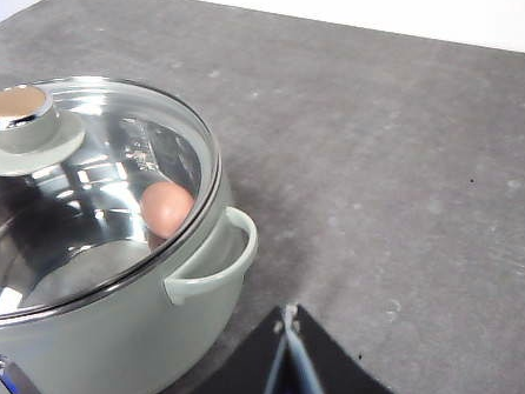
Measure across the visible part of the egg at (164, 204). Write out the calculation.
Actual span ≈ 4.2 cm
Endpoints: (149, 227), (178, 184)
Span in the image = √((178 − 149)² + (227 − 184)²) = 52 px
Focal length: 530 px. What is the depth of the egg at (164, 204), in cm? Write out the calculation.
Distance = focal length × actual span / span in the image = 530 × 4.2 / 52 = 42.8 cm
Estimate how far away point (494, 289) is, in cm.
44.1
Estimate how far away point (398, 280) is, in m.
0.454
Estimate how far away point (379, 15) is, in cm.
78.5
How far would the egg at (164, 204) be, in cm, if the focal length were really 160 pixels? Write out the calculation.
Distance = focal length × actual span / span in the image = 160 × 4.2 / 52 = 12.9 cm
